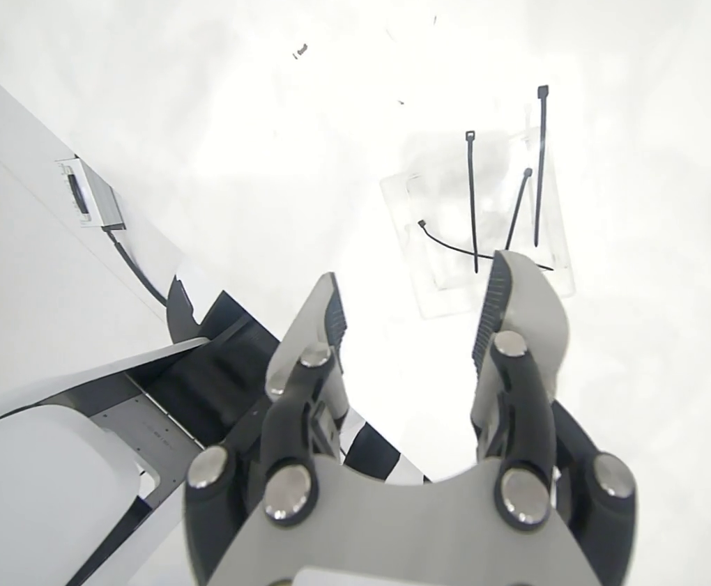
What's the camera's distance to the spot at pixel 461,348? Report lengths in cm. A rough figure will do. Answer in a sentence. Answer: The distance between the lens and the spot at pixel 461,348 is 24 cm.
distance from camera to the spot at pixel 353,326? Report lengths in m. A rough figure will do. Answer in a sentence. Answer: In camera coordinates, the spot at pixel 353,326 has a depth of 0.28 m.
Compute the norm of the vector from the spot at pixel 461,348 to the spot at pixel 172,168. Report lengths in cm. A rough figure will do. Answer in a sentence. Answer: The spot at pixel 172,168 lies at a distance from the spot at pixel 461,348 of about 29 cm.
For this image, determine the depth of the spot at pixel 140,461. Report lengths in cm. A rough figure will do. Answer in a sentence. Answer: The z-distance from the camera to the spot at pixel 140,461 is 58 cm.
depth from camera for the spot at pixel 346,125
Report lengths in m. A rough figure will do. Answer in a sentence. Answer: From the viewpoint of this photo, the spot at pixel 346,125 is 0.21 m away.
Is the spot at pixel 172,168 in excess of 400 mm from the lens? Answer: nope
